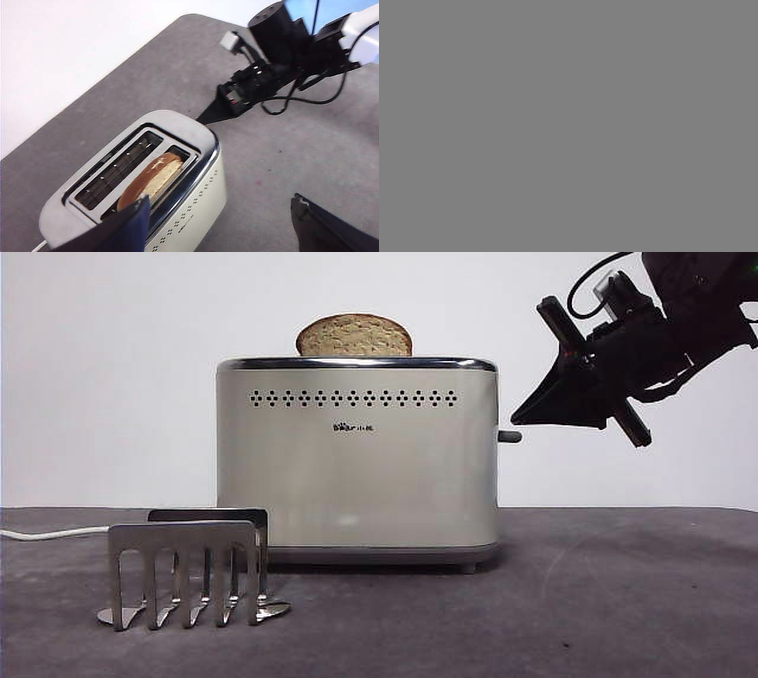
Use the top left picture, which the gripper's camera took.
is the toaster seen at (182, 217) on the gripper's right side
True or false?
False

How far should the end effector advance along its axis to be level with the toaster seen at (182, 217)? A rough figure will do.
24cm

